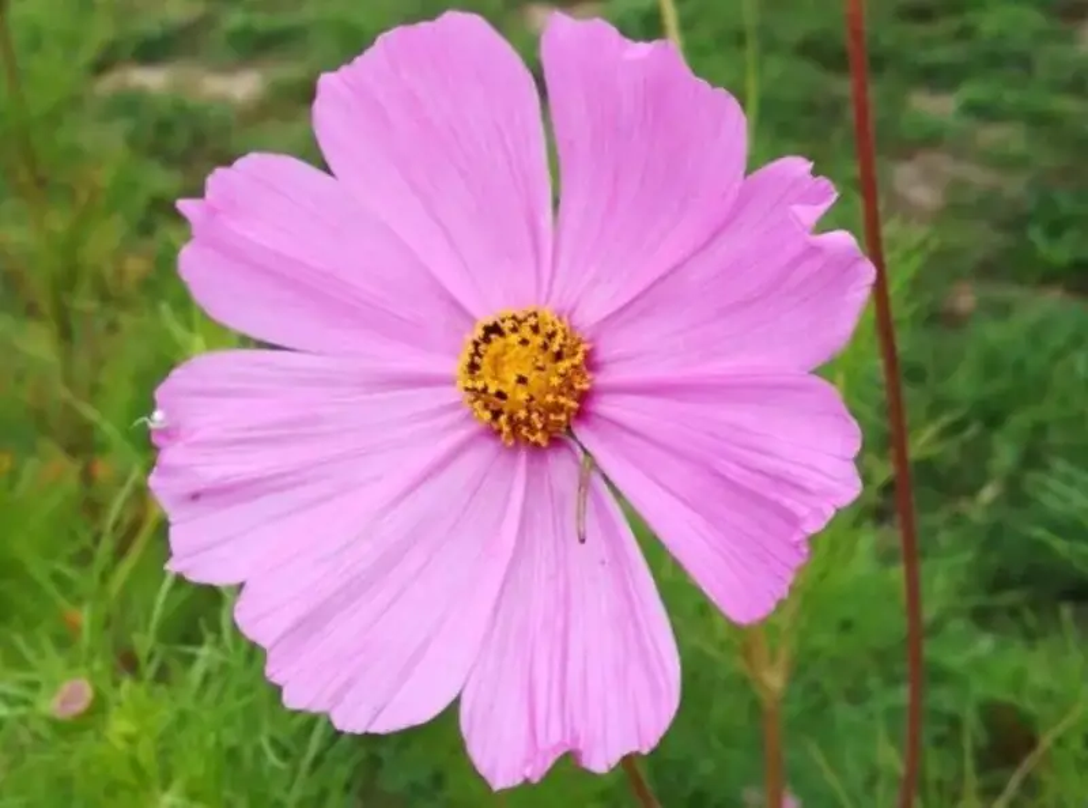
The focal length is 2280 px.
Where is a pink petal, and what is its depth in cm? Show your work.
Location: (570, 642)
Edges: (543, 776), (573, 452)
Apparent span = sqrt((573 - 543)^2 + (776 - 452)^2) = 325 px
Physical span: about 3.2 cm
Depth = focal length * physical span / apparent span = 2280 * 3.2 / 325 = 22.4 cm
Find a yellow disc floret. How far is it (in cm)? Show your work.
Location: (524, 374)
Edges: (516, 312), (533, 445)
Apparent span = sqrt((533 - 516)^2 + (445 - 312)^2) = 134 px
Physical span: about 1.4 cm
Depth = focal length * physical span / apparent span = 2280 * 1.4 / 134 = 23.8 cm
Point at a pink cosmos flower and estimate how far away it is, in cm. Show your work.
Location: (505, 388)
Edges: (352, 731), (663, 45)
Apparent span = sqrt((663 - 352)^2 + (731 - 45)^2) = 753 px
Physical span: about 7.6 cm
Depth = focal length * physical span / apparent span = 2280 * 7.6 / 753 = 23.0 cm
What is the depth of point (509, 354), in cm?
23.1
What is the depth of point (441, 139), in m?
0.227
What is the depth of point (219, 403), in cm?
23.5
